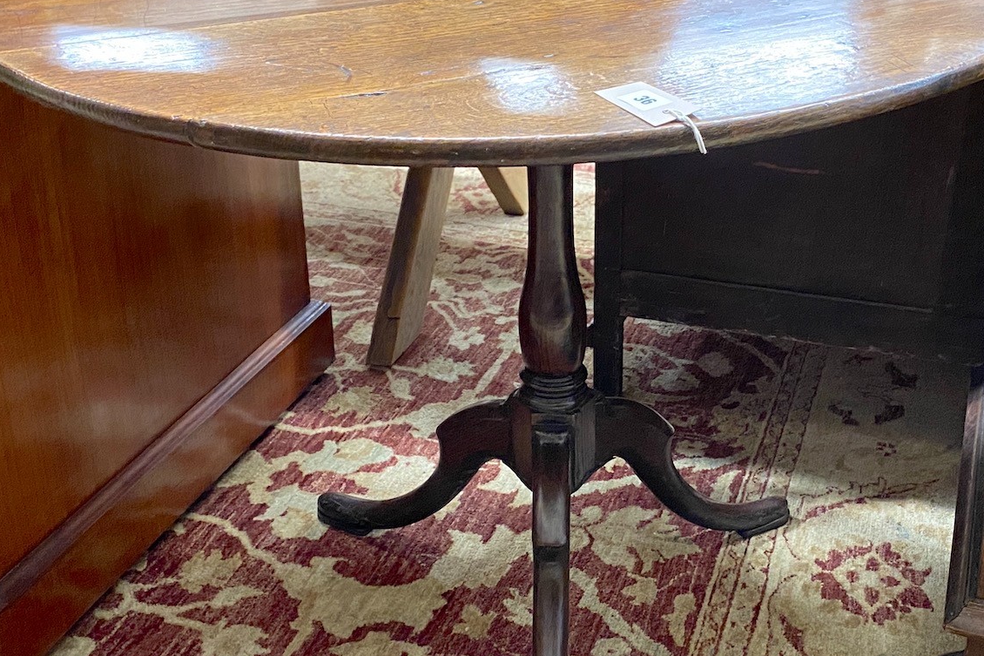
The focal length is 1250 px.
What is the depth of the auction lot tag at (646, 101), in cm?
82.7
